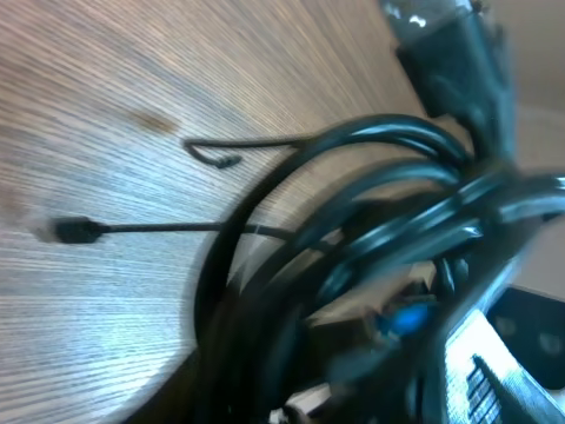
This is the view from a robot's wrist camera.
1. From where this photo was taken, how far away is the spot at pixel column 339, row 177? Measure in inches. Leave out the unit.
16
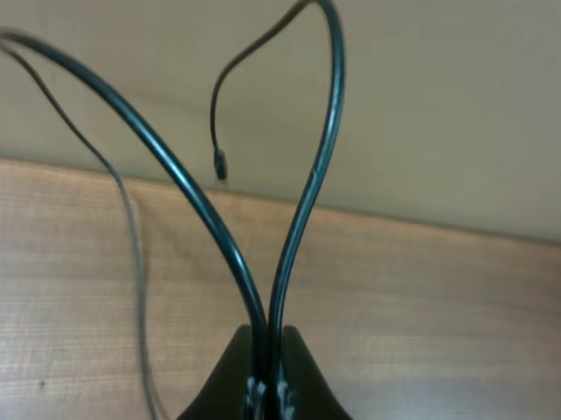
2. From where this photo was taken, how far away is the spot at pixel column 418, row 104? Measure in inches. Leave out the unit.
13
